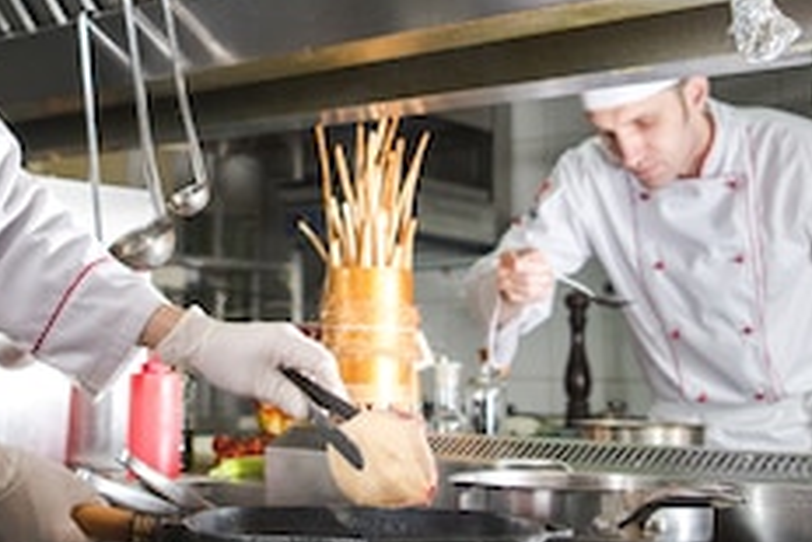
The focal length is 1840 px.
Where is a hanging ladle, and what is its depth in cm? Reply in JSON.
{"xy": [159, 222], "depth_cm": 210.2}
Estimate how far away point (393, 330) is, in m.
2.209
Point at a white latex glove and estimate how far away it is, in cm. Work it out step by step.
Pixel: (250, 358)
Endpoints: (162, 337), (341, 382)
Size in the image = sqrt((341 - 162)^2 + (382 - 337)^2) = 185 px
Real size: about 18.0 cm
Depth = focal length * real size / size in the image = 1840 * 18.0 / 185 = 179.0 cm
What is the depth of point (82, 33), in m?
2.246
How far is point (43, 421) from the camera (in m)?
2.173
